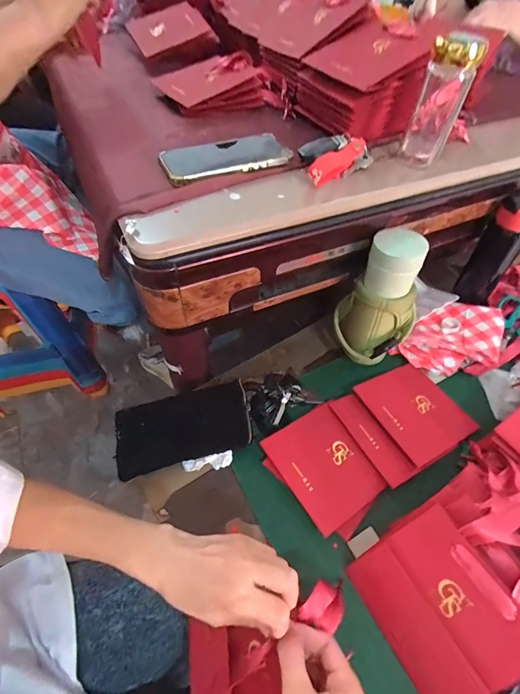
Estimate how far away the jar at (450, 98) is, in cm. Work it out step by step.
Endpoints: (466, 31), (410, 160)
Real size ≈ 17.7 cm
Size in the image = √((466 - 410)² + (160 - 31)²) = 141 px
Focal length ≈ 340 px
Depth = focal length · real size / size in the image = 340 · 17.7 / 141 = 42.7 cm
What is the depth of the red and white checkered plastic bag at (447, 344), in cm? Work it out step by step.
Endpoints: (389, 351), (500, 351)
Real size ≈ 19.7 cm
Size in the image = 500 - 389 = 111 px
Depth = focal length · real size / size in the image = 340 · 19.7 / 111 = 60.3 cm
